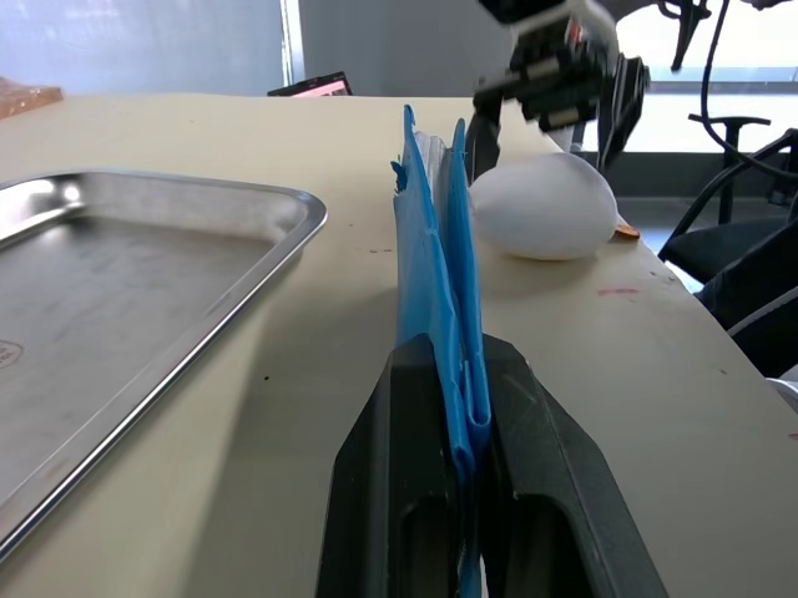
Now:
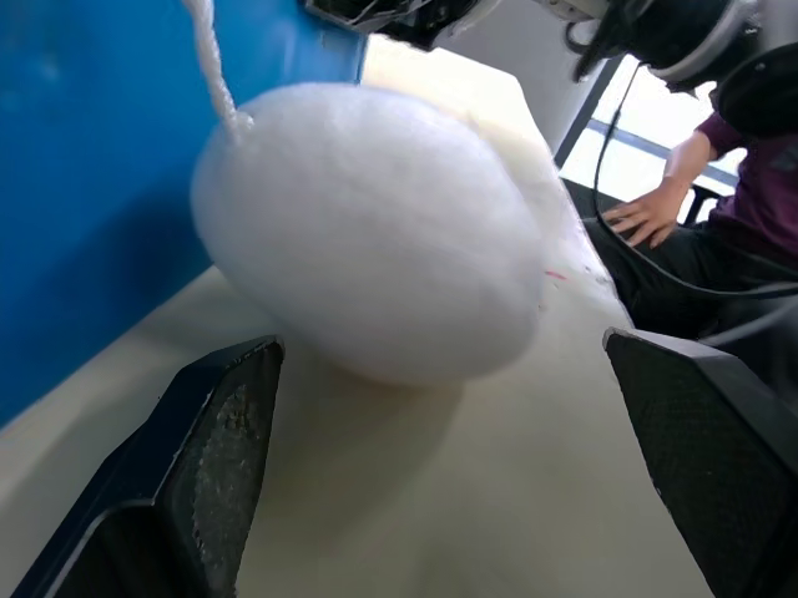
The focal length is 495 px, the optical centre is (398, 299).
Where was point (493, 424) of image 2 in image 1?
[628, 438]
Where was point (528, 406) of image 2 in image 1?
[649, 416]
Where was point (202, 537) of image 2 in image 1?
on the gripper
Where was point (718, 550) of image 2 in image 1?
on the gripper
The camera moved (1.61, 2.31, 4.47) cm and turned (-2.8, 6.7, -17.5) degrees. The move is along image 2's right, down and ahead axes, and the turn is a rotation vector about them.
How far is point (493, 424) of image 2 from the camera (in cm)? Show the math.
Same point in image 1: (628, 438)
Lens distortion: small
Corrected for the turn = (628, 438) rotated by (2.8, -6.7, 17.5) degrees = (514, 458)
Parallax in y = 458 - 424 = 34 px
Pixels from centre = 458 - 299 = 159 px
Depth = (focal length * move down - pixels from centre * move ahead) / parallax = (495 * 2.31 - 159 * 4.47) / 34 = (1143.45 - 710.73) / 34 = 432.72 / 34 = 12.7 cm
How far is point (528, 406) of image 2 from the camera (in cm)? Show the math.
Same point in image 1: (649, 416)
Lens distortion: small
Corrected for the turn = (649, 416) rotated by (2.8, -6.7, 17.5) degrees = (539, 444)
Parallax in y = 444 - 406 = 38 px
Pixels from centre = 444 - 299 = 145 px
Depth = (focal length * move down - pixels from centre * move ahead) / parallax = (495 * 2.31 - 145 * 4.47) / 38 = (1143.45 - 648.15) / 38 = 495.3 / 38 = 13.0 cm
